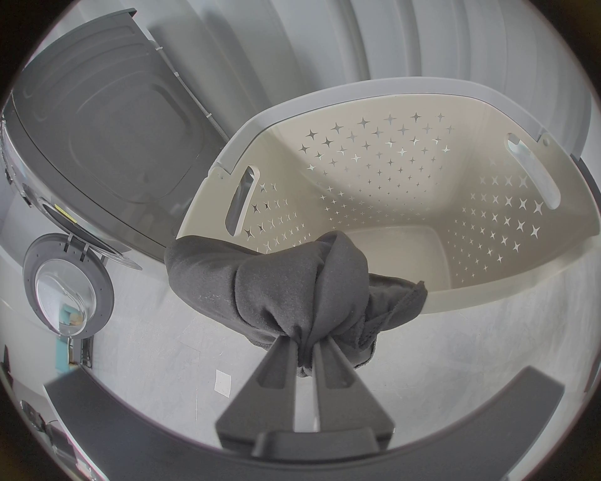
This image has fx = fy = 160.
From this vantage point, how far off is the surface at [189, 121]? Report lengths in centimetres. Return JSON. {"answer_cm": 29.9}
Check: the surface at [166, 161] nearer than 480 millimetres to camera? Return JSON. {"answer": true}
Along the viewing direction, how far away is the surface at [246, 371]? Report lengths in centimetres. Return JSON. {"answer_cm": 36.9}
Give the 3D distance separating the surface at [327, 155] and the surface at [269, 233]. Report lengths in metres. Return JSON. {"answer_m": 0.161}
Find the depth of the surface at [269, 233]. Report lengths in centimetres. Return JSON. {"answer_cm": 24.3}
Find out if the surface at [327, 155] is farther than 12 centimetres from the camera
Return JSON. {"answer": true}
